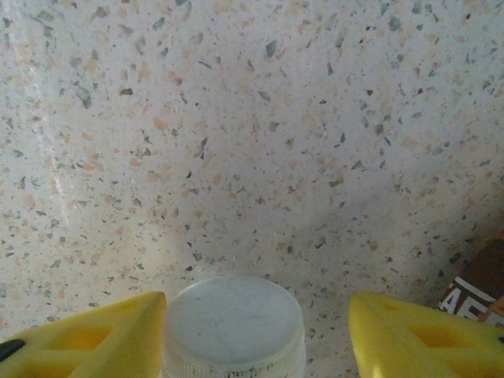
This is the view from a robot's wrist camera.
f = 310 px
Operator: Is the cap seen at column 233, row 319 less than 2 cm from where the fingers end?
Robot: yes
